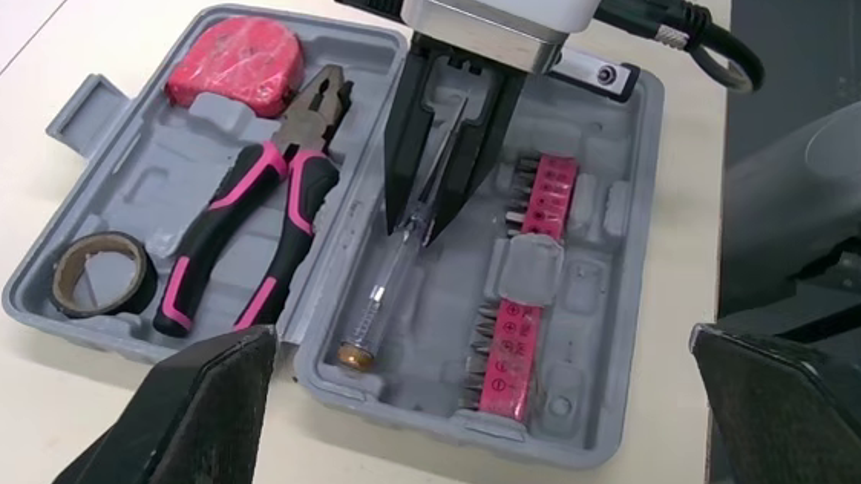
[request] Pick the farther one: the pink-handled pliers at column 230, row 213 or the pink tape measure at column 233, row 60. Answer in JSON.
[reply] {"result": "pink tape measure"}
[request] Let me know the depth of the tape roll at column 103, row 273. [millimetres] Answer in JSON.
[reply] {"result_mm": 252}
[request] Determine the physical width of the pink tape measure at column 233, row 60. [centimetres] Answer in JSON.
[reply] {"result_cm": 6.2}
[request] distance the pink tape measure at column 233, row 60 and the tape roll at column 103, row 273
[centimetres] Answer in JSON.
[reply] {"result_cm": 12.6}
